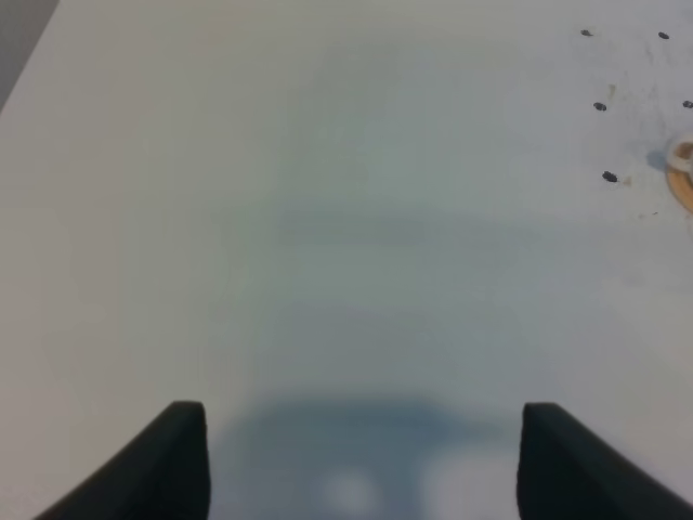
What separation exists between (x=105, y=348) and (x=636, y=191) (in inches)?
12.67

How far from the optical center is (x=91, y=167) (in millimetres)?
392

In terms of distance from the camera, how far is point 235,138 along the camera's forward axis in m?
0.416

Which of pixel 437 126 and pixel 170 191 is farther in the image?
pixel 437 126

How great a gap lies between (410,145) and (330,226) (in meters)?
0.087

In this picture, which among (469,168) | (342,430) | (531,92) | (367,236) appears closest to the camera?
(342,430)

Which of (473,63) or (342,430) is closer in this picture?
(342,430)

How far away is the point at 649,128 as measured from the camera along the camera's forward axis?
44.7 cm

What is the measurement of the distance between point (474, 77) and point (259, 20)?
16.5 centimetres

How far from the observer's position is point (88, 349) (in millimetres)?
321

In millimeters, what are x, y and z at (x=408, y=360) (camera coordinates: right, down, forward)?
(32, 52, 332)

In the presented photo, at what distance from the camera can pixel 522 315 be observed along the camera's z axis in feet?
1.158

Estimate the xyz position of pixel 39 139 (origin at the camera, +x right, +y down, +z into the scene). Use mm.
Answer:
(-185, -71, 403)

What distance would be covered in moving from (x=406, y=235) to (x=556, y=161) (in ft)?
0.390

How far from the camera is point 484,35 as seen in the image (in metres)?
0.498

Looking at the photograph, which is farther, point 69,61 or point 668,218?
point 69,61

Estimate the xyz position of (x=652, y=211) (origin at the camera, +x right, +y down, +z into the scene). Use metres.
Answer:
(0.186, -0.027, 0.403)

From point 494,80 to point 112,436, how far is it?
0.339m

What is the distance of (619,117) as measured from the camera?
0.451 meters

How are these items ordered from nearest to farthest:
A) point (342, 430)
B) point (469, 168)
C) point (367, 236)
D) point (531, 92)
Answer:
point (342, 430), point (367, 236), point (469, 168), point (531, 92)

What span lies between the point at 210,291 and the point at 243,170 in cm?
8.9

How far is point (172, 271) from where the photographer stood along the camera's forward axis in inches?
13.86

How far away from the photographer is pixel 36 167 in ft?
1.274
